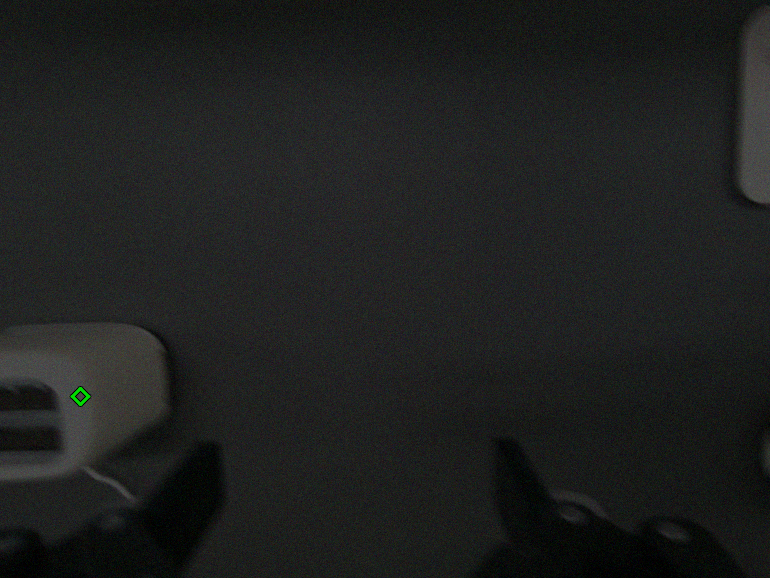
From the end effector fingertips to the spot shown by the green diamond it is 40.6 centimetres.
